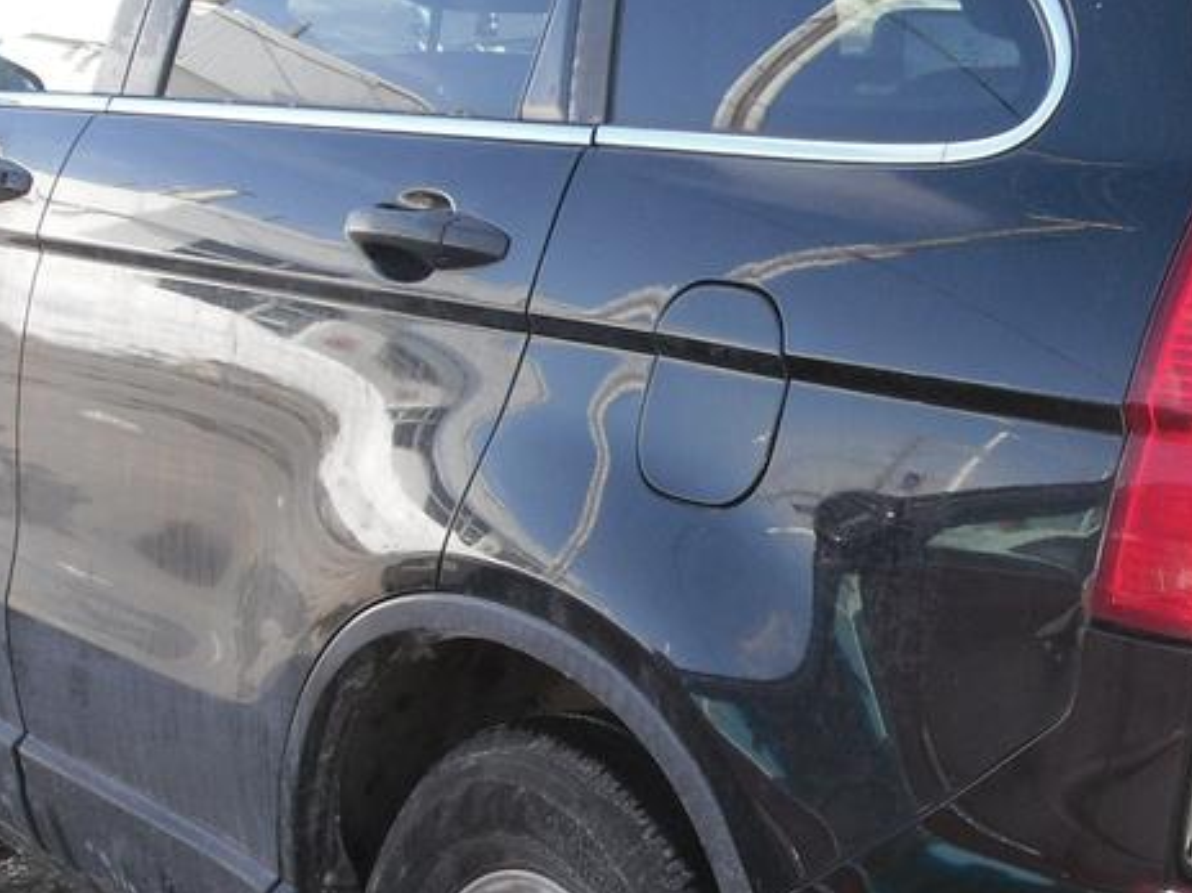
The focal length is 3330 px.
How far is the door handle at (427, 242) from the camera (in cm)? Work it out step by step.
Edges: (363, 259), (503, 229)
Real span ≈ 11.6 cm
Span in the image = √((503 - 363)² + (259 - 229)²) = 143 px
Depth = focal length · real span / span in the image = 3330 · 11.6 / 143 = 270.1 cm
